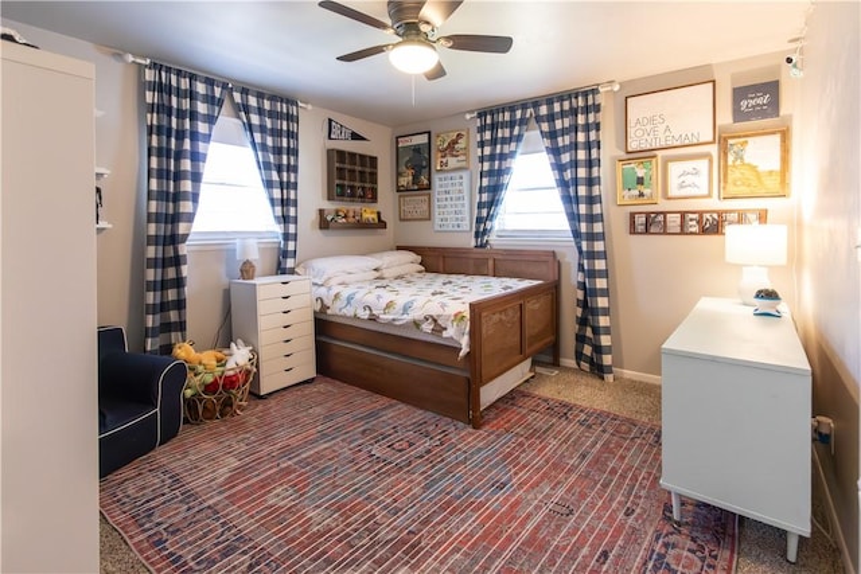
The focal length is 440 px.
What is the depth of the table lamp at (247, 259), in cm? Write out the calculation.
Edges: (247, 238), (246, 280)
Actual size ≈ 33.0 cm
Apparent size = √((247 − 246)² + (280 − 238)²) = 42 px
Depth = focal length × actual size ÷ apparent size = 440 × 33.0 ÷ 42 = 345.7 cm
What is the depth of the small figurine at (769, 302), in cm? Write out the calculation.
Edges: (767, 288), (767, 316)
Actual size ≈ 15.7 cm
Apparent size = 316 − 288 = 28 px
Depth = focal length × actual size ÷ apparent size = 440 × 15.7 ÷ 28 = 246.7 cm
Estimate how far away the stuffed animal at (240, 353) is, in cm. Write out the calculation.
Edges: (238, 339), (238, 366)
Actual size ≈ 19.1 cm
Apparent size = 366 − 339 = 27 px
Depth = focal length × actual size ÷ apparent size = 440 × 19.1 ÷ 27 = 311.3 cm
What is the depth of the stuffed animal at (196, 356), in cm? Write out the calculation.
Edges: (173, 348), (225, 363)
Actual size ≈ 35.0 cm
Apparent size = √((225 − 173)² + (363 − 348)²) = 54 px
Depth = focal length × actual size ÷ apparent size = 440 × 35.0 ÷ 54 = 285.2 cm
